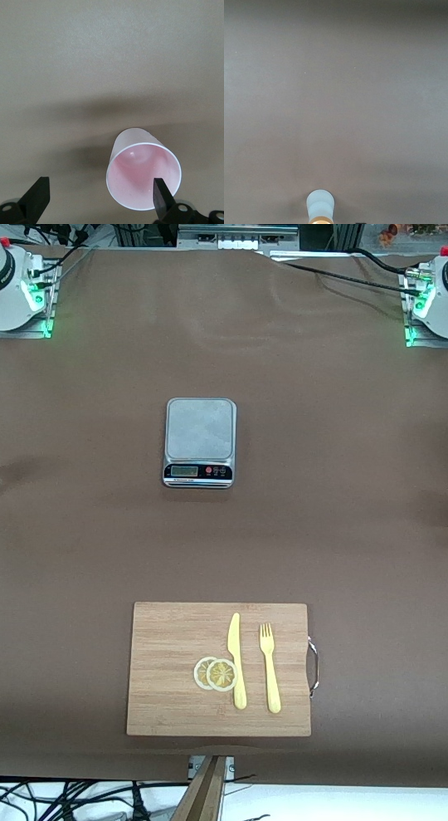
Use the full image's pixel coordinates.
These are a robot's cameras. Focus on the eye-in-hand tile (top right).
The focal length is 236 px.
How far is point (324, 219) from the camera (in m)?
0.457
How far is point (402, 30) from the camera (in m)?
0.537
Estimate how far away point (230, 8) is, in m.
0.552
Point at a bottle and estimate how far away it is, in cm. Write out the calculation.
Pixel: (320, 217)
Edges: (308, 218), (333, 218)
Apparent span = 333 - 308 = 25 px
Physical span ≈ 4.9 cm
Distance from the camera = focal length × physical span / apparent span = 236 × 4.9 / 25 = 46.3 cm
